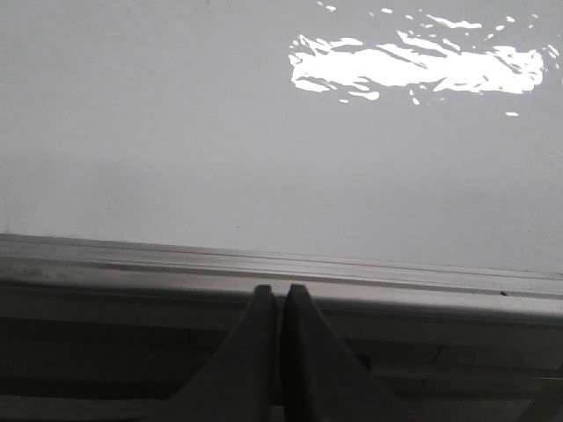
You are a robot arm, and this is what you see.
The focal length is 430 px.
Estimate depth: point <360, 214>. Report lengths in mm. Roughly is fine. About 186 mm.
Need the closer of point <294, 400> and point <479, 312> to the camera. Should be point <294, 400>.
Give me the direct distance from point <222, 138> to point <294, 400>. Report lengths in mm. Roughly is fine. Looks like 122 mm.
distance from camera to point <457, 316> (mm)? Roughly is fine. The camera is 179 mm from point <457, 316>.
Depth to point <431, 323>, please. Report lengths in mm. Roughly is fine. It's roughly 177 mm from the lens.
